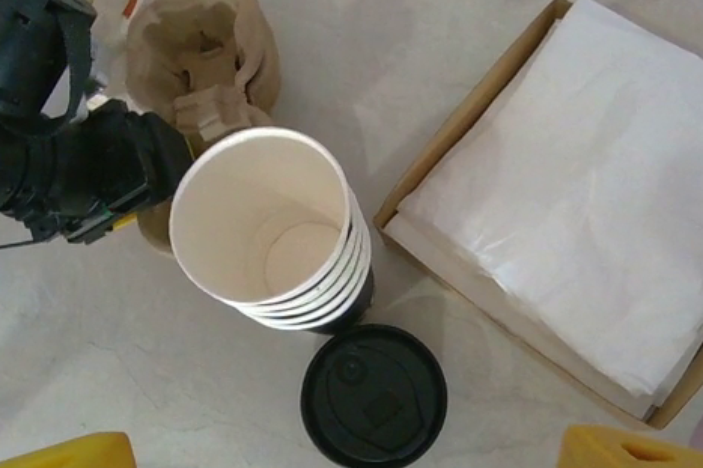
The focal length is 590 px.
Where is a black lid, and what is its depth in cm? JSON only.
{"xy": [372, 399], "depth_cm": 34.8}
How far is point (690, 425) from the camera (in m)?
0.369
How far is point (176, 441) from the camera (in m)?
0.434
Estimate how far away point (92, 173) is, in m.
0.343
